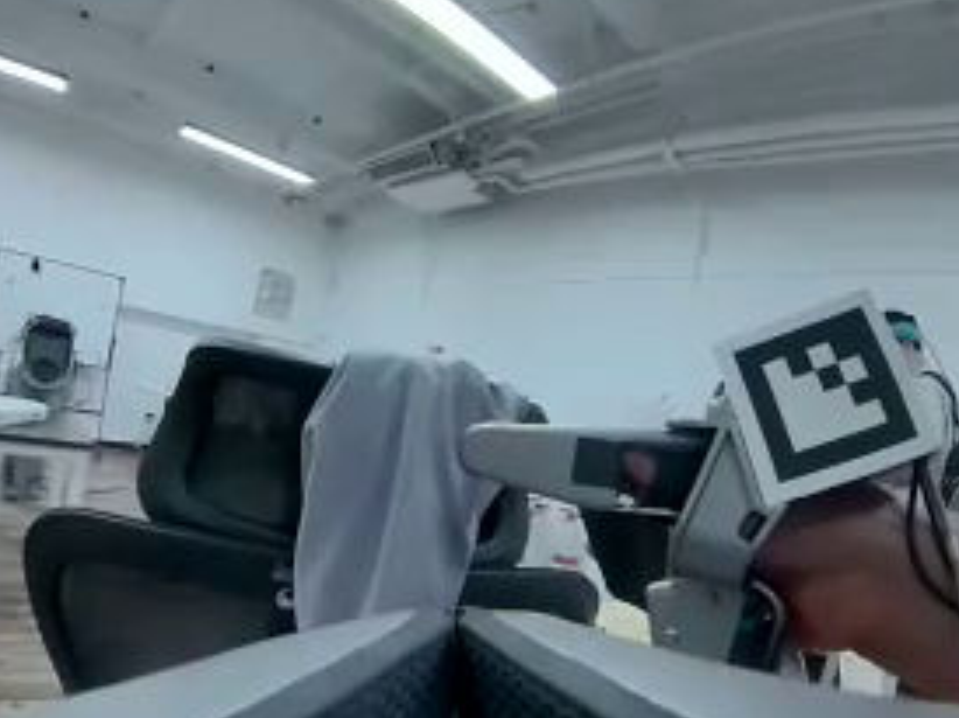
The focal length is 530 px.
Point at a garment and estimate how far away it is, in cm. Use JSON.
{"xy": [383, 481], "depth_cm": 28.3}
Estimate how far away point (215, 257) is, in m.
5.18
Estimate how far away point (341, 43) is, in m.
3.60
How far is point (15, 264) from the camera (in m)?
3.89
